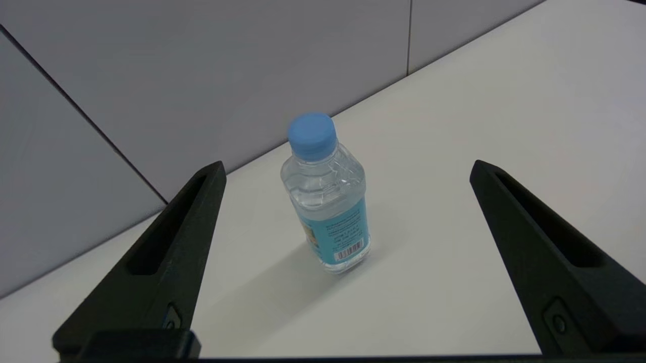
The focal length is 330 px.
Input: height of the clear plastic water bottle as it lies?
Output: Around 0.178 m.
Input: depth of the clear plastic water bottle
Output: Around 0.241 m.
